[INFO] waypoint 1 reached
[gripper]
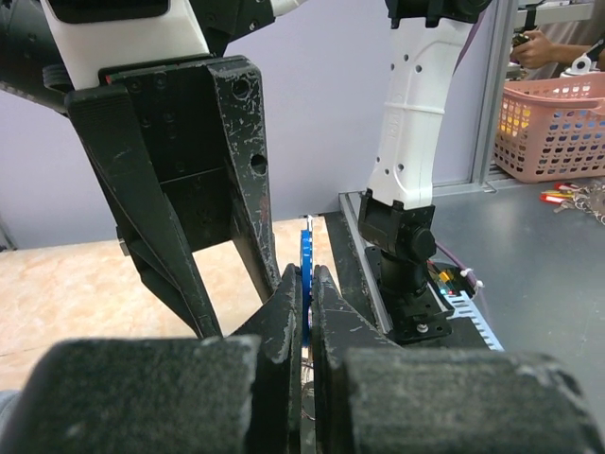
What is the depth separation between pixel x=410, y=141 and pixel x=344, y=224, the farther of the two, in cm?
32.9 cm
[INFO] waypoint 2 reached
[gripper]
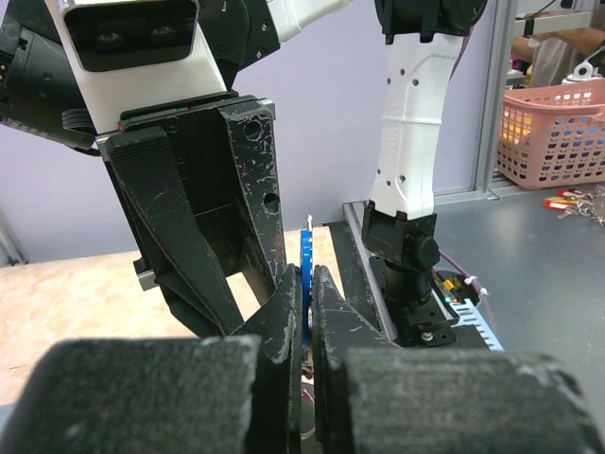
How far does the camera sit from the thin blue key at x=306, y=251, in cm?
12.7 cm
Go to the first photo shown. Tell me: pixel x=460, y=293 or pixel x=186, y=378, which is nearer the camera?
pixel x=186, y=378
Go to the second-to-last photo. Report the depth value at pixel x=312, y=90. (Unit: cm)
68.2 cm
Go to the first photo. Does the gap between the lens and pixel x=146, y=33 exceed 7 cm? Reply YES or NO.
YES
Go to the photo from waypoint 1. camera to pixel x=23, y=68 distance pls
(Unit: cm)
18.1 cm
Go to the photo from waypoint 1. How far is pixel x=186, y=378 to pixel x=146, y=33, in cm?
14.0 cm
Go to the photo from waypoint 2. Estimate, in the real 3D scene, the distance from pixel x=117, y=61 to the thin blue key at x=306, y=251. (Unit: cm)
9.9 cm
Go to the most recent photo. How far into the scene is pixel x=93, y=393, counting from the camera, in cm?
3.2 cm
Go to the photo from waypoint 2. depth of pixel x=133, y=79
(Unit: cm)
14.3 cm
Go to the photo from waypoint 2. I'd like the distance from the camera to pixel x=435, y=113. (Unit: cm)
38.6 cm
